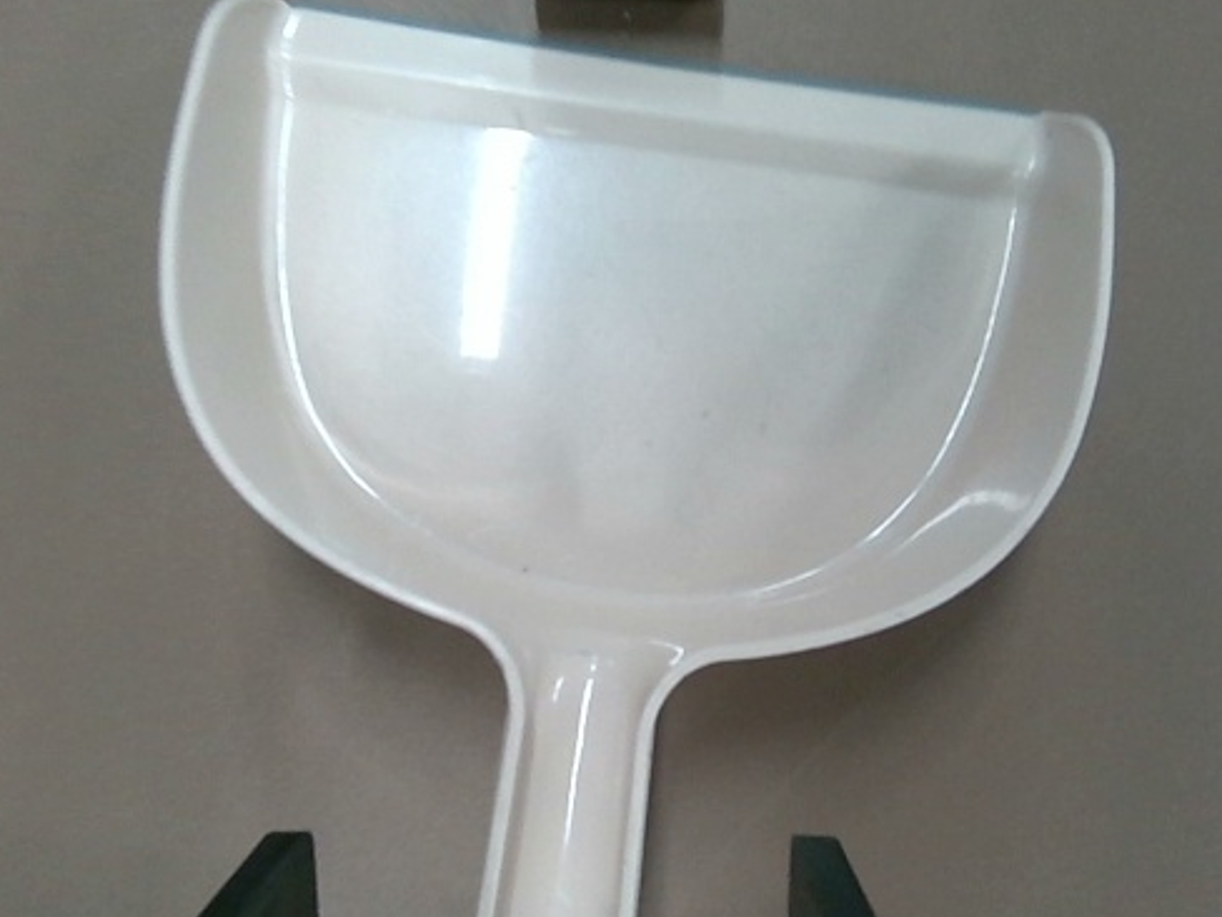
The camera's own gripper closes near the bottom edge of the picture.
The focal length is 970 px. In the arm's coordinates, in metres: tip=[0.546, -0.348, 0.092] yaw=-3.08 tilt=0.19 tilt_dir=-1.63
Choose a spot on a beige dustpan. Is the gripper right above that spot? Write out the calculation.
Beige dustpan: pixel (629, 331)
Spot straight below the gripper: (558, 854)
Error right in the image ≈ 0.019 m
Error up in the image ≈ 0.129 m
Image right, in the arm's axes = (cos(yaw), sin(yaw)) = (cos(-3.08), sin(-3.08)) = (-0.998, -0.062)
Image up, in the arm's axes = (-sin(yaw), cos(yaw)) = (0.062, -0.998)
Move = error right × image right + error up × image up = 0.019 × (-0.998, -0.062) + 0.129 × (0.062, -0.998) = (-0.011, -0.130) m
Target = tip + move = (0.546, -0.348) + (-0.011, -0.130) = (0.535, -0.478) m
Distance to move = √((-0.011)² + (-0.130)²) = 0.130 m
Lined up (within 0.02 m)? 0.130 ≥ 0.02, so no
